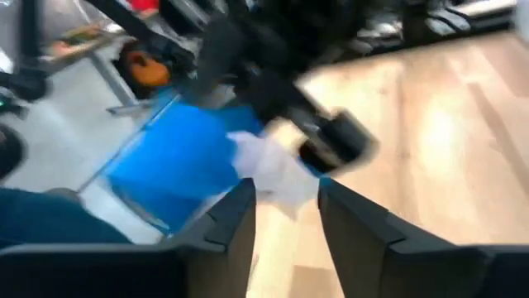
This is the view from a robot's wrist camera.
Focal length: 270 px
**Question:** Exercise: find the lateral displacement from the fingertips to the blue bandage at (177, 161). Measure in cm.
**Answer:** left 5.7

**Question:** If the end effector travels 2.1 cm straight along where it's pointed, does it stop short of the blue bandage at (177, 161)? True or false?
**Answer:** True.

